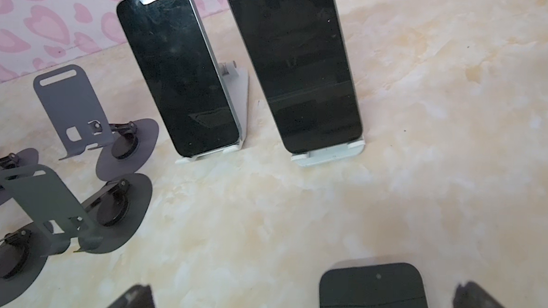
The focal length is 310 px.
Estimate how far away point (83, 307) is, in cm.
27.8
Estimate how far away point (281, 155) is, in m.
0.307
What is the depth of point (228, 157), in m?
0.327
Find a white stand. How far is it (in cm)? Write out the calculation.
Location: (345, 150)
Endpoints: (295, 162), (364, 145)
Apparent size = √((364 − 295)² + (162 − 145)²) = 71 px
Real size ≈ 6.3 cm
Depth = focal length × real size / apparent size = 310 × 6.3 / 71 = 27.5 cm
